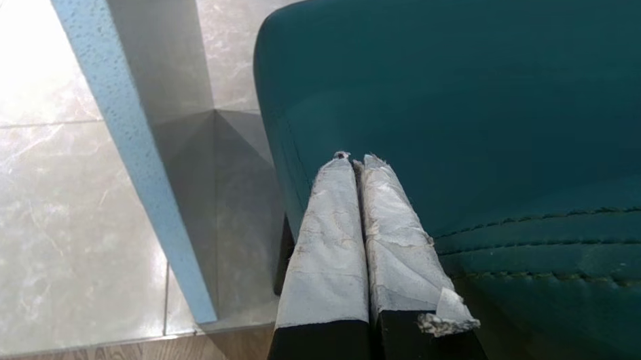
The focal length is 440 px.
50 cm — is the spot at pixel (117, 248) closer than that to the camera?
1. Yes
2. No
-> 2.
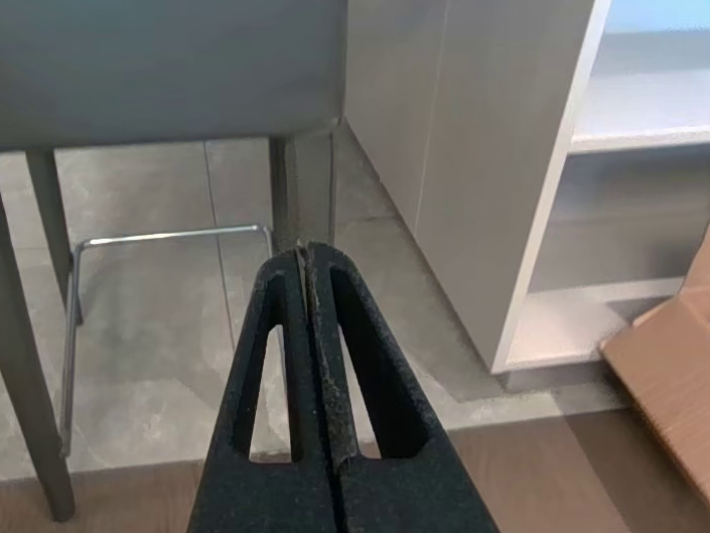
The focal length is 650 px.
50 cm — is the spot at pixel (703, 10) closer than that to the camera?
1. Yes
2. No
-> 2.
